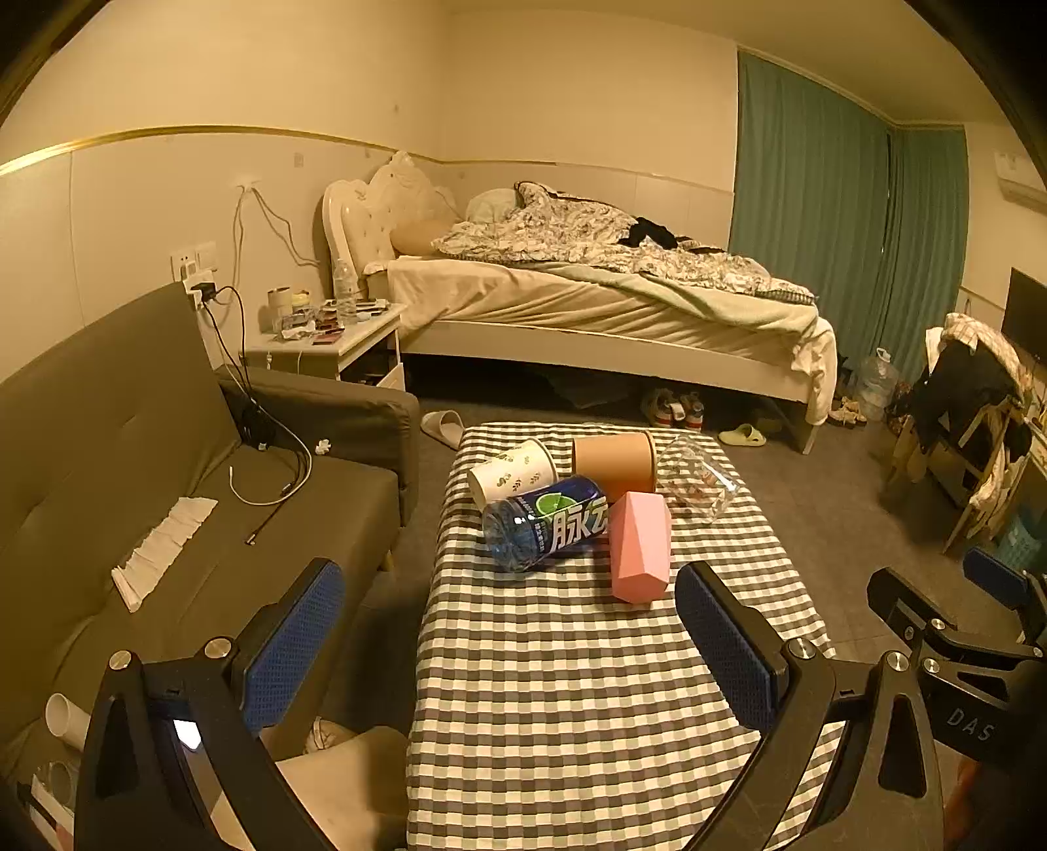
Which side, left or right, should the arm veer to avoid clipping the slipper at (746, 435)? left
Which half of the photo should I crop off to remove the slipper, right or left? right
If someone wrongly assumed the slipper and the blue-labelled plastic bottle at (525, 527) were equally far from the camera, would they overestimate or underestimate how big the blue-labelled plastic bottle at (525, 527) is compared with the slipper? overestimate
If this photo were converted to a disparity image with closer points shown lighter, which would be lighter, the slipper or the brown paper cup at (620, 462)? the brown paper cup
